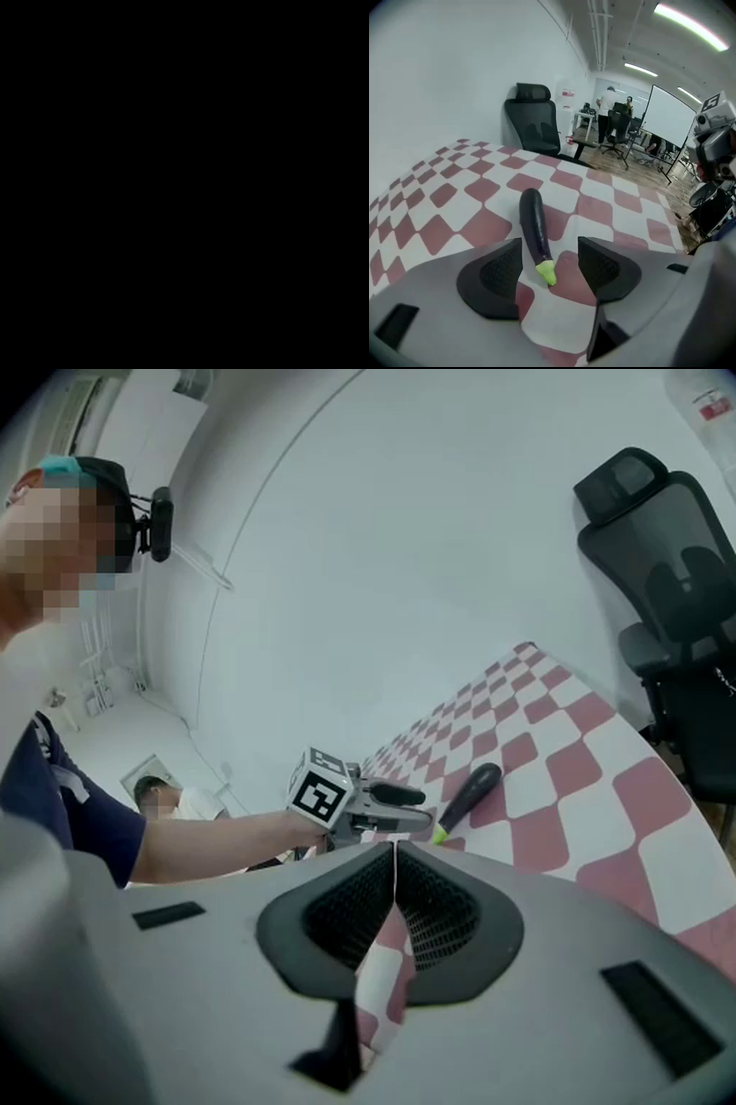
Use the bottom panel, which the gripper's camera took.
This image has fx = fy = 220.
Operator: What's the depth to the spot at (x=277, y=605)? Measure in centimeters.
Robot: Approx. 97.3 centimeters.
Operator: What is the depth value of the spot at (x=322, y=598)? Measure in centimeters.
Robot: Approx. 87.1 centimeters.
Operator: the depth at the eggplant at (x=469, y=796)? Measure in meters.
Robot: Approx. 0.316 meters.
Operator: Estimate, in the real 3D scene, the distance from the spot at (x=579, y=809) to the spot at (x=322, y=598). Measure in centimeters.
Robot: Approx. 108.6 centimeters.
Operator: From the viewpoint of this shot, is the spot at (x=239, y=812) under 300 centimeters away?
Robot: Yes.
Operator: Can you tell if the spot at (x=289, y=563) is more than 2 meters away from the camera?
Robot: No.
